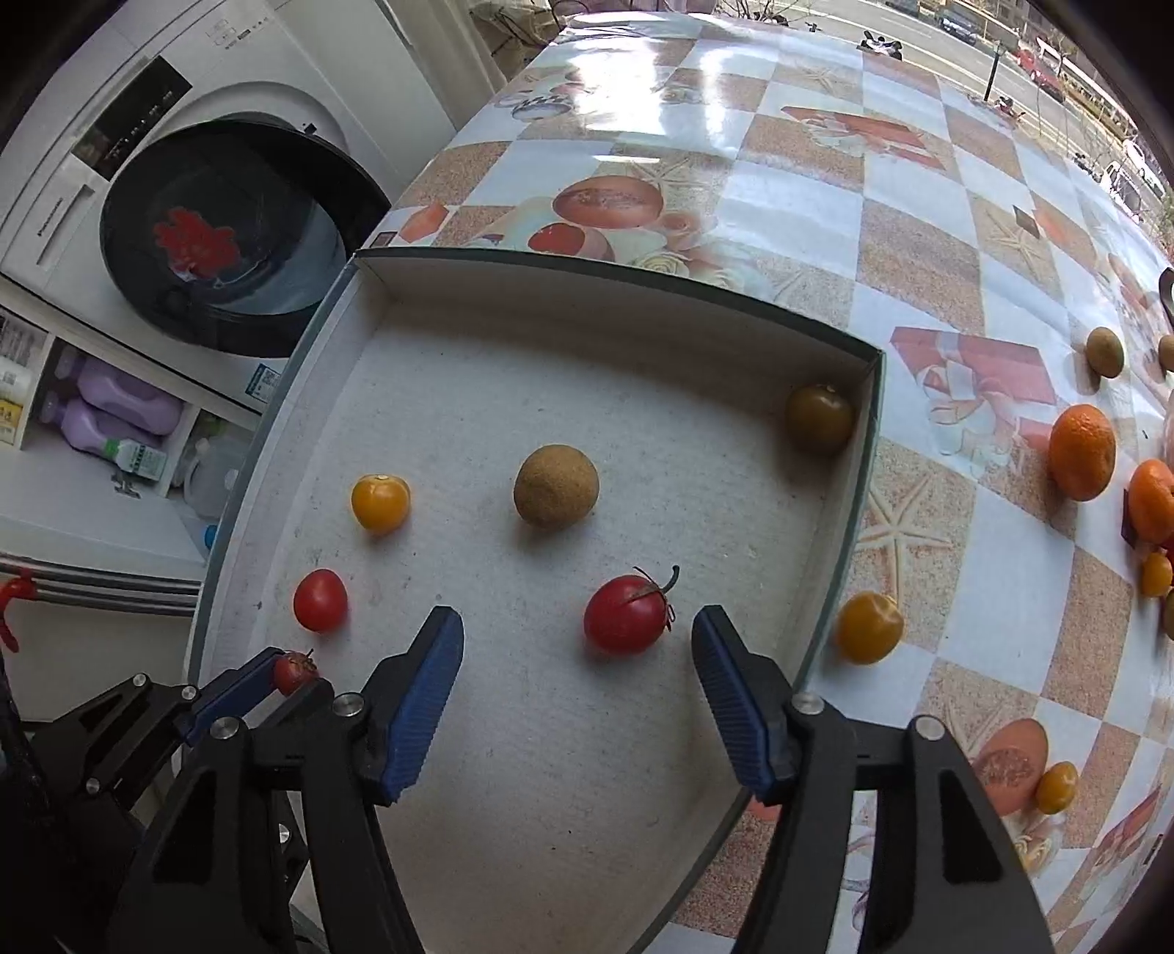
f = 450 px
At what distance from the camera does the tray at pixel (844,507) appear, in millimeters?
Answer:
Roughly 103mm
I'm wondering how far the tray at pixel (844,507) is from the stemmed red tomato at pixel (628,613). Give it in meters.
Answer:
Roughly 0.065m
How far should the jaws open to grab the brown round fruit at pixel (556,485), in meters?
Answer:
Roughly 0.024m
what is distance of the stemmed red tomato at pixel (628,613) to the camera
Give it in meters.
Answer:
Roughly 0.117m
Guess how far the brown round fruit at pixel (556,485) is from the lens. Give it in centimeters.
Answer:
Roughly 12.5cm
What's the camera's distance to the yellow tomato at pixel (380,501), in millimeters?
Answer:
Roughly 143mm
